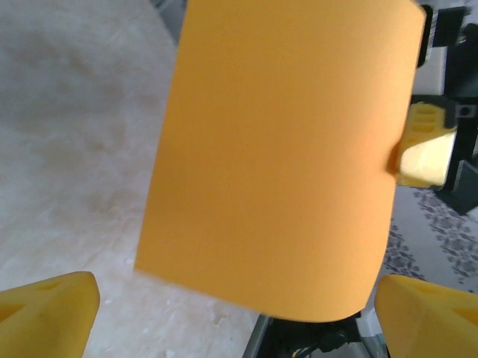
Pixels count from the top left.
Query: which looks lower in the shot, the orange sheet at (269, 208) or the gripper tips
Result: the gripper tips
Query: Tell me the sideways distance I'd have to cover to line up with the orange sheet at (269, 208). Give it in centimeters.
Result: right 1.6 centimeters
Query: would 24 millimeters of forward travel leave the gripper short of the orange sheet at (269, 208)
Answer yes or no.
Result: yes
